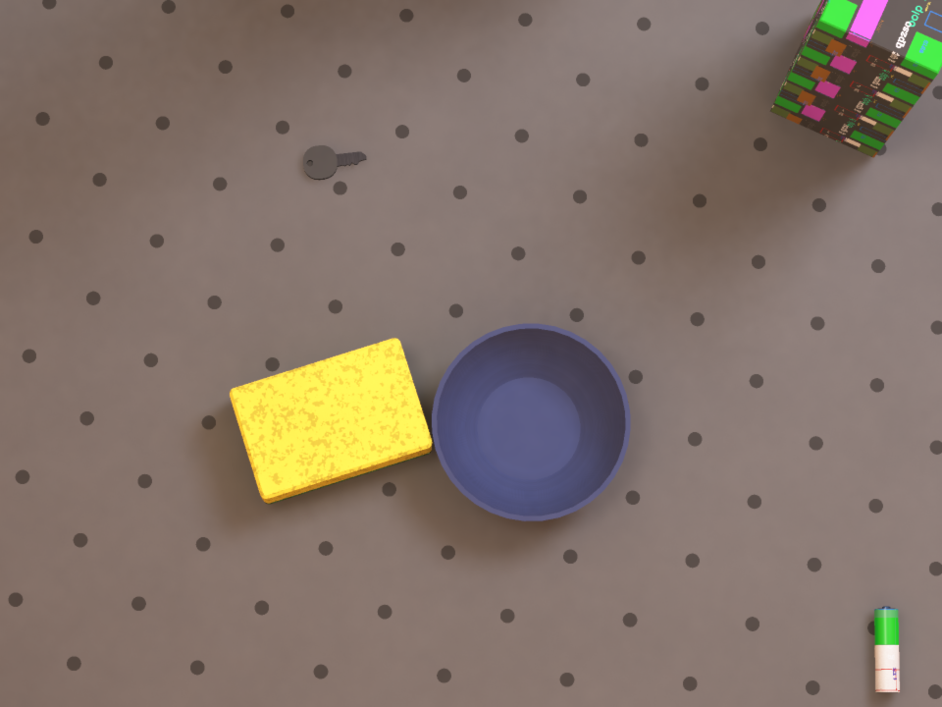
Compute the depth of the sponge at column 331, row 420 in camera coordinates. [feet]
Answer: 5.3ft
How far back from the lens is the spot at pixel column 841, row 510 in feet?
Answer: 5.4ft
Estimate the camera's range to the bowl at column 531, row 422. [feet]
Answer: 5.4ft
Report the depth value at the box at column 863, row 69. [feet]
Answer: 5.0ft
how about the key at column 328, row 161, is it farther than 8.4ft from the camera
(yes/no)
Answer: no
